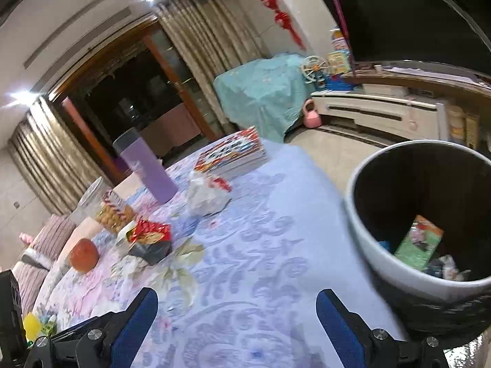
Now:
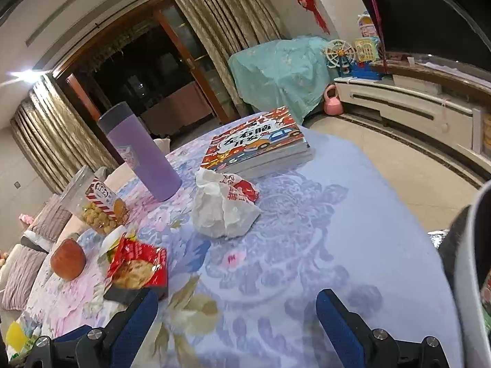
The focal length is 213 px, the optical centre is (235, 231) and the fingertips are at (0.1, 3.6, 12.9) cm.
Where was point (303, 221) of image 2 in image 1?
[257, 197]
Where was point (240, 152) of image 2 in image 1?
[219, 162]
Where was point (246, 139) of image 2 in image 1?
[224, 153]
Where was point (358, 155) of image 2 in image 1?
[301, 154]
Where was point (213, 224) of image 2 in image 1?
[201, 205]
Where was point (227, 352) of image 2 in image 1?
[209, 267]
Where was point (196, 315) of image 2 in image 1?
[191, 254]
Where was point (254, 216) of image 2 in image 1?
[227, 198]
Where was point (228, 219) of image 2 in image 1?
[210, 199]
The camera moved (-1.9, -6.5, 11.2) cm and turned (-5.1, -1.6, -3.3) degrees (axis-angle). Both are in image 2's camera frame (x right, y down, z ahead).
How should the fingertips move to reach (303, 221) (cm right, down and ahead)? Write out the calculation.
In image 1: (257, 197)
Lens distortion: small
Corrected for the turn = (257, 197) rotated by (5.1, 1.6, 3.3) degrees = (266, 179)
Disparity in y = 179 - 221 = -42 px
Pixels from centre = 179 - 231 = -52 px
Depth = (focal length · move down - pixels from centre · move ahead) / disparity = (213 · (-6.5) - (-52) · 11.2) / (-42) = (-1384.5 - (-582.4)) / (-42) = -802.1 / (-42) = 19.1 cm
Right of the camera ≈ 6.4 cm
Down from the camera ≈ -0.9 cm
Offset = (right, down, depth) - fingertips = (6.4, -0.9, 19.1) - (0.1, 3.6, 12.9) = (6.3, -4.5, 6.2) cm
If I closed now, would that point be between the fingertips? no
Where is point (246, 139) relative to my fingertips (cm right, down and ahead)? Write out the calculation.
In image 1: (224, 153)
Lens distortion: too large to triangulate
Depth ≈ 31.6 cm
Right of the camera ≈ 1.8 cm
Down from the camera ≈ -14.5 cm
Offset = (right, down, depth) - fingertips = (1.8, -14.5, 31.6) - (0.1, 3.6, 12.9) = (1.7, -18.1, 18.7) cm
If I closed now, would that point be between the fingertips? no
